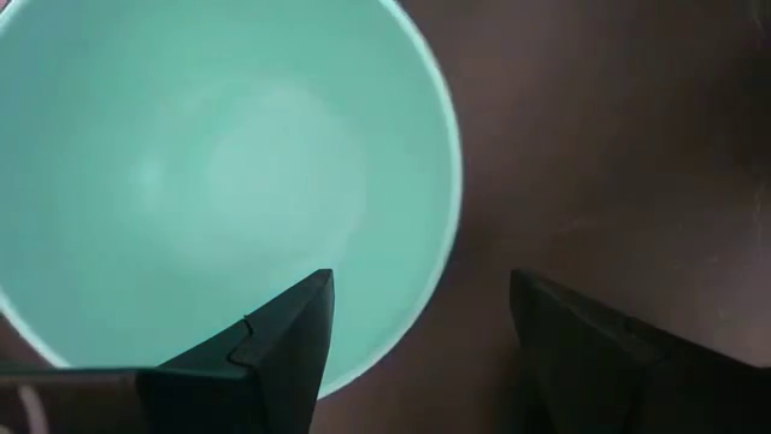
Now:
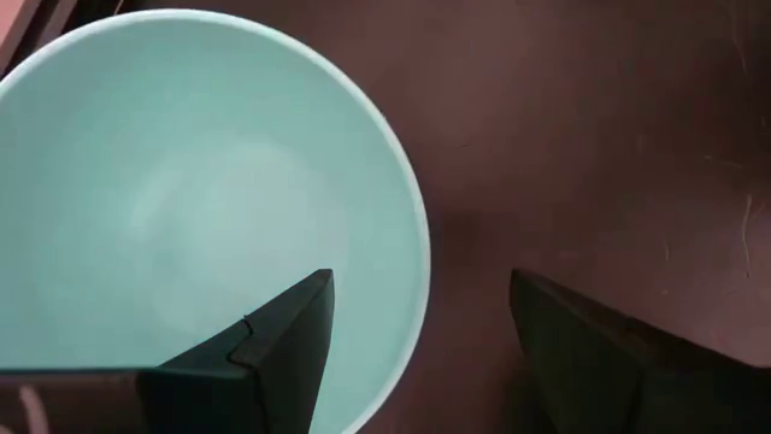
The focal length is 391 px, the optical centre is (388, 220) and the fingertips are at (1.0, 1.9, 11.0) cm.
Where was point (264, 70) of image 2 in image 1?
[293, 1]
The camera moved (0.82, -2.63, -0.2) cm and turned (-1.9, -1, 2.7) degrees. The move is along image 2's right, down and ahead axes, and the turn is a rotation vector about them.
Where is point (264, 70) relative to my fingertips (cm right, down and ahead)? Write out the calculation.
Match in image 1: (293, 1)
Lens distortion: small
Without the rotation = (293, 1) rotated by (1.9, 1, -2.7) degrees = (288, -11)
Disparity in y = -11 - 70 = -81 px
Pixels from centre = -11 - 220 = -231 px
Depth = (focal length * move down - pixels from centre * move ahead) / disparity = (391 * (-2.63) - (-231) * (-0.2)) / (-81) = (-1028.33 - 46.2) / (-81) = -1074.53 / (-81) = 13.3 cm
Right of the camera = (x - centre x) * depth / focal length = (264 - 388) * 13.3 / 391 = -4.2 cm
Down from the camera = (y - centre y) * depth / focal length = (70 - 220) * 13.3 / 391 = -5.1 cm
From the fingertips = (right, down, depth) - fingertips = (-4.2, -5.1, 13.3) - (1.0, 1.9, 11.0) = (-5.2, -7.0, 2.3) cm
Is that point where the fingertips would close? no
